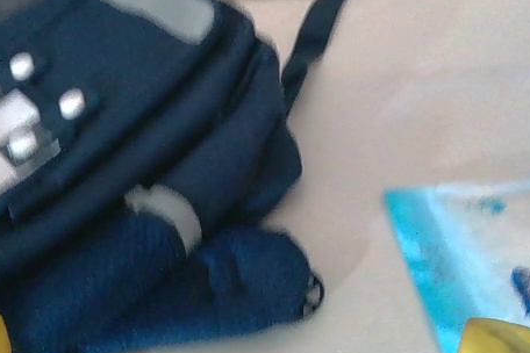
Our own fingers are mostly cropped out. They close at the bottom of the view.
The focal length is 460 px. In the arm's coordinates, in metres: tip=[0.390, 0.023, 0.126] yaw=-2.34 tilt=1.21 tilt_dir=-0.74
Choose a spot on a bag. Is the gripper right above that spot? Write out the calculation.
Bag: at (79, 155)
Where the gripper would land: below the picture
Offset right in the picture ≈ -0.079 m
Offset up in the picture ≈ 0.116 m
Picture right, in the arm's axes = (cos(yaw), sin(yaw)) = (cos(-2.34), sin(-2.34)) = (-0.696, -0.718)
Picture up, in the arm's axes = (-sin(yaw), cos(yaw)) = (0.718, -0.696)
Move = offset right × picture right + offset up × picture up = -0.079 × (-0.696, -0.718) + 0.116 × (0.718, -0.696) = (0.138, -0.024) m
New position = tip + move = (0.390, 0.023) + (0.138, -0.024) = (0.528, -0.001) m
Length of the move = √(0.138² + (-0.024)²) = 0.140 m
Lined up (within 0.02 m)? 0.140 ≥ 0.02, so no
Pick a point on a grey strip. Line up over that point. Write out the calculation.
Grey strip: at (185, 13)
Where the gripper would land: below the picture
Offset right in the picture ≈ -0.033 m
Offset up in the picture ≈ 0.219 m
Picture right, in the arm's axes = (cos(yaw), sin(yaw)) = (cos(-2.34), sin(-2.34)) = (-0.696, -0.718)
Picture up, in the arm's axes = (-sin(yaw), cos(yaw)) = (0.718, -0.696)
Move = offset right × picture right + offset up × picture up = -0.033 × (-0.696, -0.718) + 0.219 × (0.718, -0.696) = (0.180, -0.129) m
New position = tip + move = (0.390, 0.023) + (0.180, -0.129) = (0.570, -0.106) m
Length of the move = √(0.180² + (-0.129)²) = 0.221 m
Lined up before moving (within 0.02 m)? 0.221 ≥ 0.02, so no
